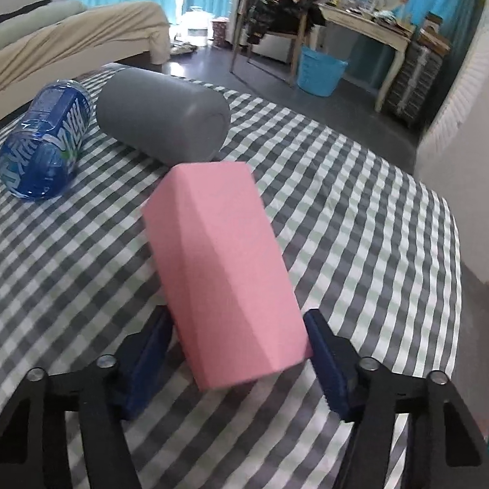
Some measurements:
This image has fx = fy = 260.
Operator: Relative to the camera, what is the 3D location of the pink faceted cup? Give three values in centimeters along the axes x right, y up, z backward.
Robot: -0.6, -0.8, -10.1
